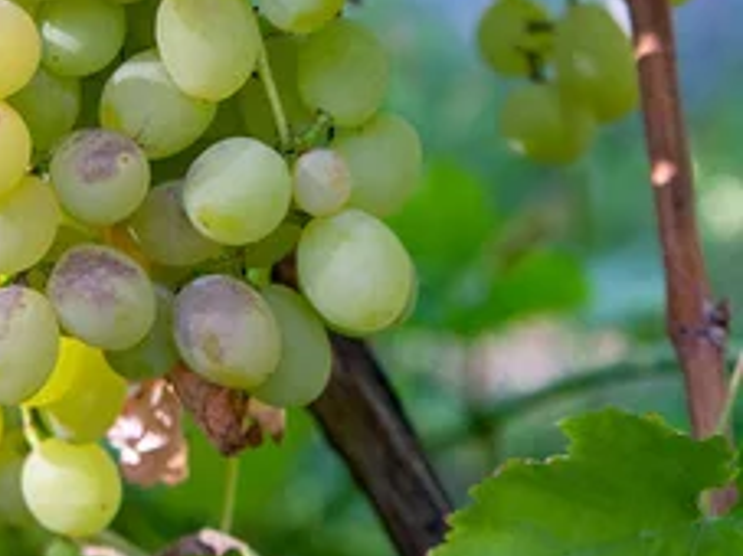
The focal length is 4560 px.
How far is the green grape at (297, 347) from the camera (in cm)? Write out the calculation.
Edge pixels: (289, 287), (282, 409)
Real size ≈ 2.1 cm
Size in pixels = √((289 - 282)² + (409 - 287)²) = 122 px
Distance = focal length · real size / size in pixels = 4560 · 2.1 / 122 = 78.5 cm
